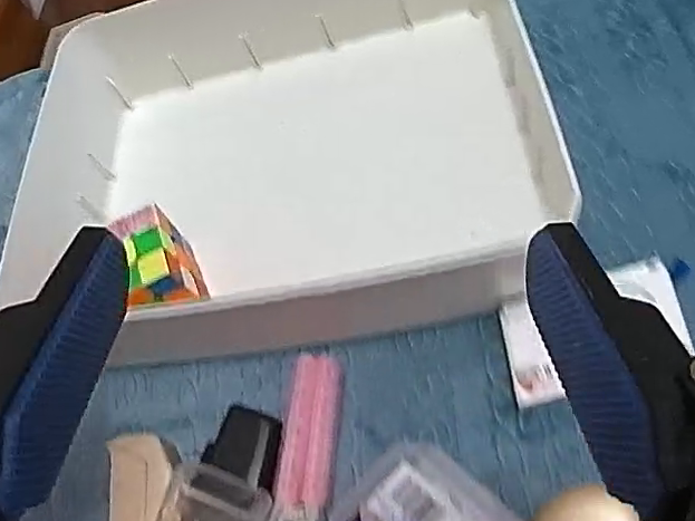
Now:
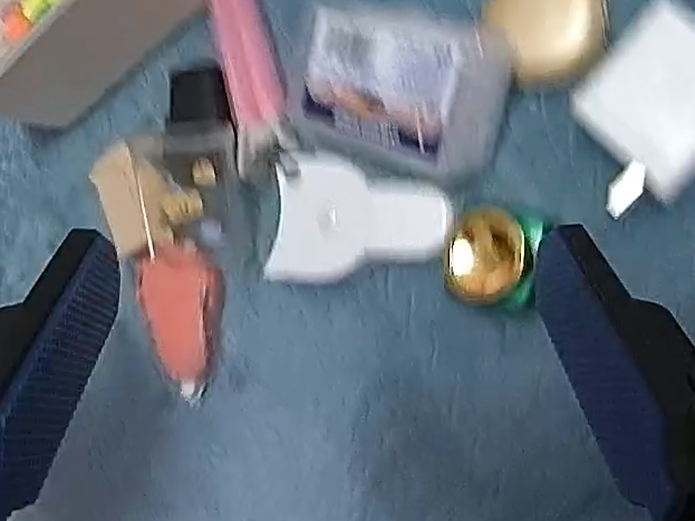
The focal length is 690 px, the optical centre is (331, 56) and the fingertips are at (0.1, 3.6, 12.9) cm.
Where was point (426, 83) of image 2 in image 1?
out of view
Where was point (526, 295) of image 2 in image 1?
out of view
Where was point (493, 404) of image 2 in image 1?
out of view
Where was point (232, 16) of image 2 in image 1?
[315, 393]
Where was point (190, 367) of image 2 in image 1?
out of view
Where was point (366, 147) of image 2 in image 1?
out of view
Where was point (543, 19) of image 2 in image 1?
out of view
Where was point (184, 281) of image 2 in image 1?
out of view
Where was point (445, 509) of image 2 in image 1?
out of view
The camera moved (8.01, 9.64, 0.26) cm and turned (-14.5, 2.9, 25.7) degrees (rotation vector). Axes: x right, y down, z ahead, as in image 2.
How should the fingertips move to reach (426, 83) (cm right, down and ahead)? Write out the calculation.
Same point in image 1: out of view, so can't triangulate
Estimated depth ≈ 25.9 cm
Right of the camera = (x - centre x) × depth / focal length = (426 - 331) × 25.9 / 690 = 3.6 cm
Down from the camera = (y - centre y) × depth / focal length = (83 - 56) × 25.9 / 690 = 1.0 cm
Offset = (right, down, depth) - fingertips = (3.6, 1.0, 25.9) - (0.1, 3.6, 12.9) = (3.5, -2.6, 13.0) cm
Is that point where the fingertips would close? no
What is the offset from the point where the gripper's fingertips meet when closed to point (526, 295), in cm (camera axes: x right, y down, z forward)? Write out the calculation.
Same point in image 1: out of view, so can't triangulate
Estimated depth ≈ 23.2 cm
Right of the camera ≈ 7.1 cm
Down from the camera ≈ 8.6 cm
Offset = (right, down, depth) - fingertips = (7.1, 8.6, 23.2) - (0.1, 3.6, 12.9) = (7.0, 5.0, 10.3) cm
Is that point where the fingertips would close? no
